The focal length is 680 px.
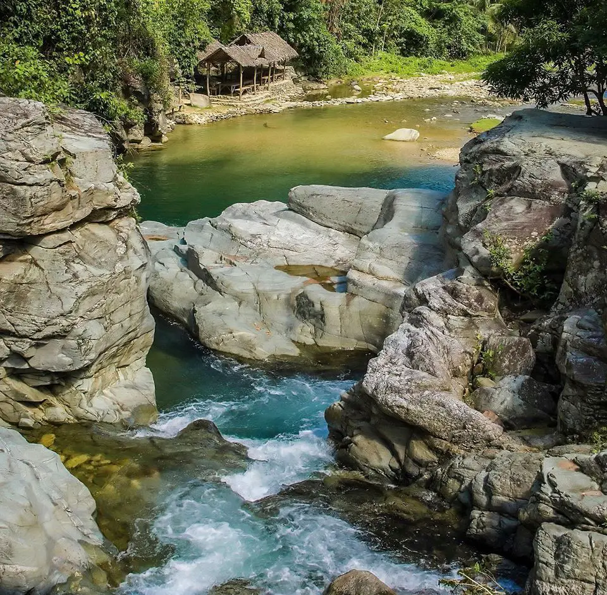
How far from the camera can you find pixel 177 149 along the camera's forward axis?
31969 millimetres

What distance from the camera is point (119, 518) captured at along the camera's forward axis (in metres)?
9.87

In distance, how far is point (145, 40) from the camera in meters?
29.8

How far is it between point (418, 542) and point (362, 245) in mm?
9257

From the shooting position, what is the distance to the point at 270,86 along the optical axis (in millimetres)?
44500

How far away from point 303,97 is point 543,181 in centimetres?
3383

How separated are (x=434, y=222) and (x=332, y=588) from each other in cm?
1135

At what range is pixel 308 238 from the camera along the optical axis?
1928cm

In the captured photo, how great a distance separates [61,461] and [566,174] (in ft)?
35.2

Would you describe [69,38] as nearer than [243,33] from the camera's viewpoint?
Yes

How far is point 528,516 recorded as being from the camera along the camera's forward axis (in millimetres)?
8320

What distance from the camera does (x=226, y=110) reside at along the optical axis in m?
39.4

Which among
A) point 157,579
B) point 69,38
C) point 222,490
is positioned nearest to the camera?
point 157,579

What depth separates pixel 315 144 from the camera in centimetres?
3344

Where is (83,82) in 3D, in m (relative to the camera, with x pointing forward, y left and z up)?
(25.38, 8.20, 8.00)

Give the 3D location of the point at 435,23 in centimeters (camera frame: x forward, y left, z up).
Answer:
(6203, -1199, 2497)

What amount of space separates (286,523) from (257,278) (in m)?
8.16

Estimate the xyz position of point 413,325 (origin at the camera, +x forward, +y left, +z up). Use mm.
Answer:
(12211, -1965, -510)

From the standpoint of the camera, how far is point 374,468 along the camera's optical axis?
11.0 m

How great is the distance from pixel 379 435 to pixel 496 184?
6743 millimetres

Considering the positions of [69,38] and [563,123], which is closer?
[563,123]

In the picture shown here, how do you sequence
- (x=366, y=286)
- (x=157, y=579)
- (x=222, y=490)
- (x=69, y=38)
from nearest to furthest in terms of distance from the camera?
(x=157, y=579) < (x=222, y=490) < (x=366, y=286) < (x=69, y=38)

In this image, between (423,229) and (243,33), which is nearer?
(423,229)
